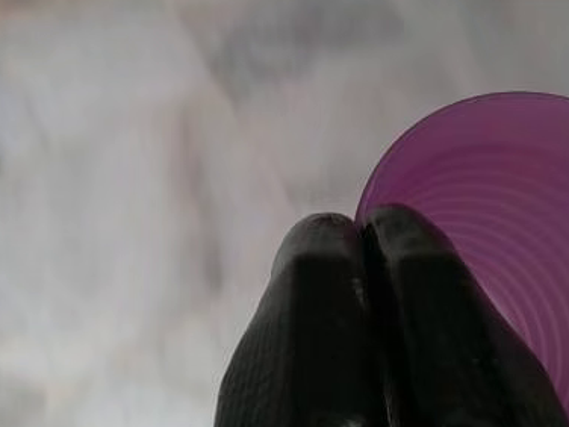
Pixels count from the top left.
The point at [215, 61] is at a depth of 83.3 cm.
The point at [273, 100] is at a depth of 81.2 cm.
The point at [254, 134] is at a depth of 80.6 cm.
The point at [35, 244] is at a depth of 81.9 cm.
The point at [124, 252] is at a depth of 79.6 cm.
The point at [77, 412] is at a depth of 75.7 cm.
